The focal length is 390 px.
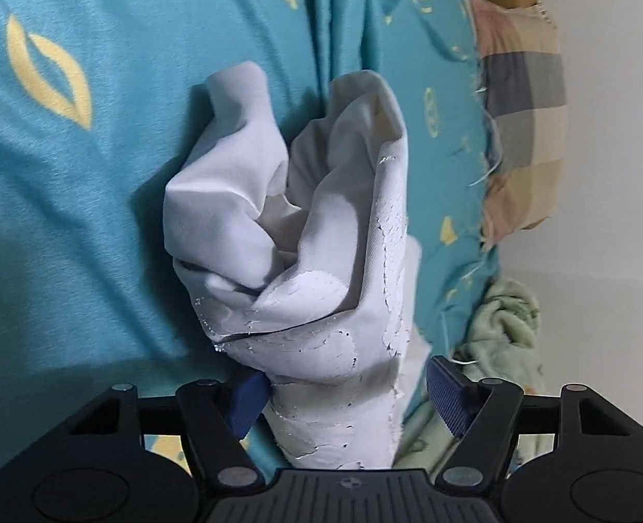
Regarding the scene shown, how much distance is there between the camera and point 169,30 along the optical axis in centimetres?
16.1

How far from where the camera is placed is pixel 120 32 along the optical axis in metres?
0.138

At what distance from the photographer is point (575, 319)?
118.7cm

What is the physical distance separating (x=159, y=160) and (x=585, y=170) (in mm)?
1424

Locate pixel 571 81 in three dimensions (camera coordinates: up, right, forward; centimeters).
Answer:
(61.2, 81.7, 99.1)

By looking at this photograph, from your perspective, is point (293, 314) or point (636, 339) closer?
point (293, 314)

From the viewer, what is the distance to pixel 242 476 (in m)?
0.060

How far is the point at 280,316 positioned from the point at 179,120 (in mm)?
116

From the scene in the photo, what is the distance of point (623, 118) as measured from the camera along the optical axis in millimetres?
953

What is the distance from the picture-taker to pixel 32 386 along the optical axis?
12.1 cm

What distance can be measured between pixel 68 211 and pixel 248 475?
127 mm

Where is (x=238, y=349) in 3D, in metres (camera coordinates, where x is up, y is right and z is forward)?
(-0.032, -0.031, 0.138)

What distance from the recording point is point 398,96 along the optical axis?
0.407m

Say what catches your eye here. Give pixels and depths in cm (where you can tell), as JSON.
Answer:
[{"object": "white garment", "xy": [296, 222]}, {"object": "checked pillow", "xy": [524, 93], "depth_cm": 88.3}, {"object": "thin white cable", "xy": [498, 162]}, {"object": "green blanket", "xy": [503, 326], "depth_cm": 91.9}, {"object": "teal bed sheet", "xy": [64, 197], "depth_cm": 12.8}]

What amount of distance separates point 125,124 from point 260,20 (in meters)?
0.116

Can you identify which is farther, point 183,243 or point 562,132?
point 562,132

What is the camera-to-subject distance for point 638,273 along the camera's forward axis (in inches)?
47.08

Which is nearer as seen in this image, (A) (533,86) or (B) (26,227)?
(B) (26,227)
